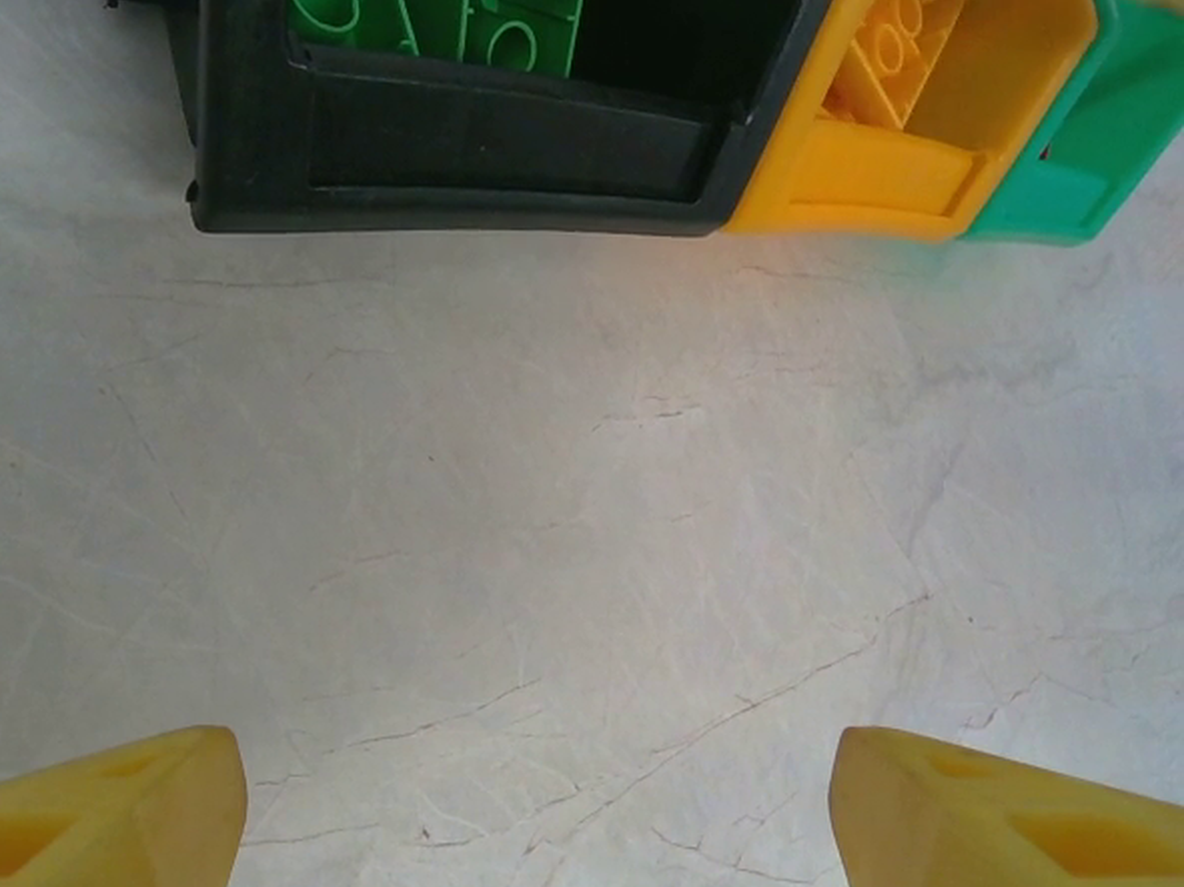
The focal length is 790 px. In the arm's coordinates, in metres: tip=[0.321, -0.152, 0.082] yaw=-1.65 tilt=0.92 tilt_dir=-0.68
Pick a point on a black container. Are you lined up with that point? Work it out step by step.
Black container: at (317, 137)
Going straight down, the gripper lands at: (328, 744)
Error right in the image: about -0.025 m
Error up in the image: about 0.090 m
Image right, in the arm's axes = (cos(yaw), sin(yaw)) = (cos(-1.65), sin(-1.65)) = (-0.079, -0.997)
Image up, in the arm's axes = (-sin(yaw), cos(yaw)) = (0.997, -0.079)
Move = error right * image right + error up * image up = -0.025 * (-0.079, -0.997) + 0.090 * (0.997, -0.079) = (0.092, 0.018) m
Goal = tip + move = (0.321, -0.152) + (0.092, 0.018) = (0.413, -0.134) m
Distance to move = sqrt(0.092^2 + 0.018^2) = 0.094 m
Lined up (within 0.02 m)? 0.094 >= 0.02, so no
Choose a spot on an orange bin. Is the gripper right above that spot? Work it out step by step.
Orange bin: at (924, 91)
Going straight down, the gripper lands at: (328, 744)
Error right in the image: about 0.169 m
Error up in the image: about 0.194 m
Image right, in the arm's axes = (cos(yaw), sin(yaw)) = (cos(-1.65), sin(-1.65)) = (-0.079, -0.997)
Image up, in the arm's axes = (-sin(yaw), cos(yaw)) = (0.997, -0.079)
Move = error right * image right + error up * image up = 0.169 * (-0.079, -0.997) + 0.194 * (0.997, -0.079) = (0.180, -0.184) m
Goal = tip + move = (0.321, -0.152) + (0.180, -0.184) = (0.501, -0.336) m
Distance to move = sqrt(0.180^2 + (-0.184)^2) = 0.257 m
Lined up (within 0.02 m)? 0.257 >= 0.02, so no
